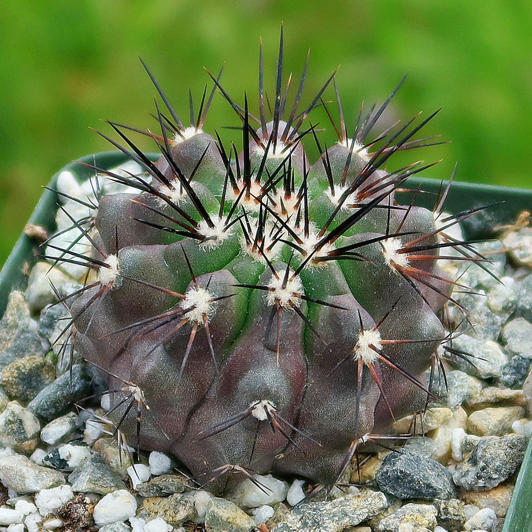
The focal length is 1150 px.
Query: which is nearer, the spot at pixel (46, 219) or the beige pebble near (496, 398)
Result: the beige pebble near (496, 398)
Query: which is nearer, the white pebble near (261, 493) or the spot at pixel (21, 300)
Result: the white pebble near (261, 493)
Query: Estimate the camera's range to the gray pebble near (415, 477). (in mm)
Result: roughly 158 millimeters
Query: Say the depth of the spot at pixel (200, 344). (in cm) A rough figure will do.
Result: roughly 15 centimeters
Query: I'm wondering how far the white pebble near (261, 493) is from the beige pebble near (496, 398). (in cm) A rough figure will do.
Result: roughly 4 centimeters
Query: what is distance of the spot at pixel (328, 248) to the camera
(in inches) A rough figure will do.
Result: roughly 6 inches
